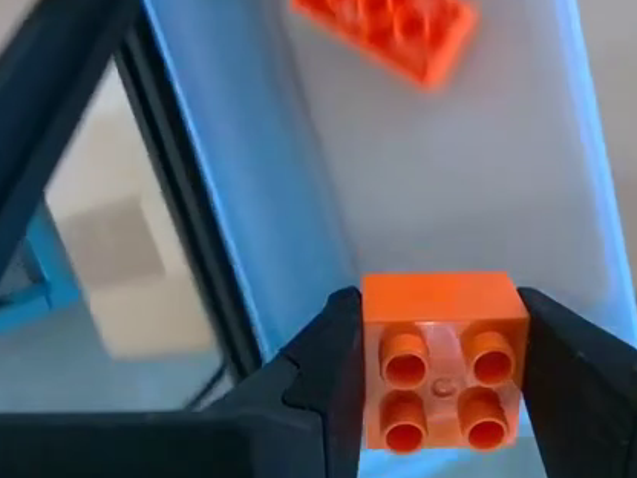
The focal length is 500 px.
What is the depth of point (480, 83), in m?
0.204
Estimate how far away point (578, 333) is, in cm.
8.0
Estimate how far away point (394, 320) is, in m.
0.089
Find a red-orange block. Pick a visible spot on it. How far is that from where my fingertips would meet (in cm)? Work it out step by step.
Where the fingertips would meet: pixel (434, 314), depth ≈ 11.0 cm
Red-orange block: pixel (443, 319), depth ≈ 8.9 cm
Ahead = object depth − fingertip depth = 8.9 − 11.0 = -2.1 cm
Right of the fingertips ≈ 0.0 cm
Down from the fingertips ≈ -0.3 cm
Straight-line distance = √(ahead² + right² + down²) = √((-2.1)² + 0.0² + (-0.3)²) = 2.1 cm
